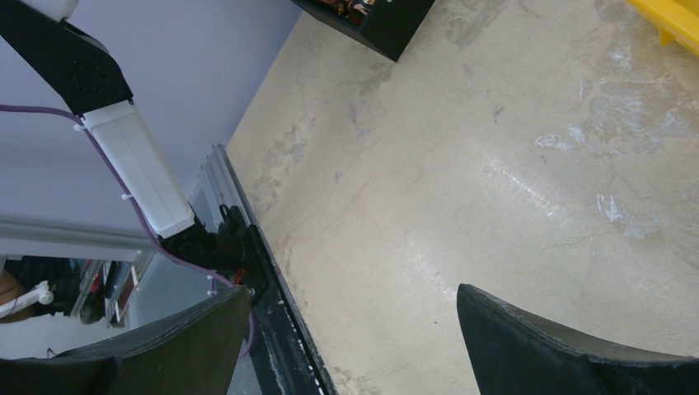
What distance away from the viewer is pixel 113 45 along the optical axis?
59.1cm

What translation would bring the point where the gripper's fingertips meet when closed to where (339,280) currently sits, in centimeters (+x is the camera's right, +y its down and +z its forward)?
(-2.0, 6.8, 33.1)

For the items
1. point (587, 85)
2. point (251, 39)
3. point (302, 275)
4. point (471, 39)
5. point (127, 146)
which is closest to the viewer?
point (587, 85)

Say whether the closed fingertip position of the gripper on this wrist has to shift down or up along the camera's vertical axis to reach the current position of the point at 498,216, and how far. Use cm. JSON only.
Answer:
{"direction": "up", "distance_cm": 2.2}

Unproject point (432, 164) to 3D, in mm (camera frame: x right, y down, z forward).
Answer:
(88, -44, 413)

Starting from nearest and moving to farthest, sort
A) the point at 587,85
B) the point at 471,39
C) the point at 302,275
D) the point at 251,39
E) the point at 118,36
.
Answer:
the point at 587,85, the point at 471,39, the point at 302,275, the point at 118,36, the point at 251,39

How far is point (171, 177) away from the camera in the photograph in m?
0.49

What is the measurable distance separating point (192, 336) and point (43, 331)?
2.48 m

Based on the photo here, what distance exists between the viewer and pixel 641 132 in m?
0.28

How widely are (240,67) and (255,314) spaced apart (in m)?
0.47

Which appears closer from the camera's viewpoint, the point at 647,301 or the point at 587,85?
the point at 647,301

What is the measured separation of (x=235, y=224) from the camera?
0.66 metres

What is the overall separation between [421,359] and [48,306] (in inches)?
70.10

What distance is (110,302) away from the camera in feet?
3.88

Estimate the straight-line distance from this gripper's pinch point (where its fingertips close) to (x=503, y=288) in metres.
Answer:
0.24

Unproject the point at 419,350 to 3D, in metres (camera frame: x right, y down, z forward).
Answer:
(0.067, 0.158, 0.379)

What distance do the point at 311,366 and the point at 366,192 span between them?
245 mm

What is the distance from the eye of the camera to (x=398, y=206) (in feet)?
1.42

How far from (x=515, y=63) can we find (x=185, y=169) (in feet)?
2.35

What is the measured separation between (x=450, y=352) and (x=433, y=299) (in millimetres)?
54

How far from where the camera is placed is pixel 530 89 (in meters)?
0.35

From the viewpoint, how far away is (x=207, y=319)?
10.2 cm

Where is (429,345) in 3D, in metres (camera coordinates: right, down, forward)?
(0.077, 0.150, 0.372)

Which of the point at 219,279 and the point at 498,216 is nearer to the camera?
the point at 498,216

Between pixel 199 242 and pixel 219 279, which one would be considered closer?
pixel 199 242

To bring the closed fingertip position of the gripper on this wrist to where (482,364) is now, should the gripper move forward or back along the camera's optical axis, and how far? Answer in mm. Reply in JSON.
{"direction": "back", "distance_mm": 32}

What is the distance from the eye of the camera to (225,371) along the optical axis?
0.382ft
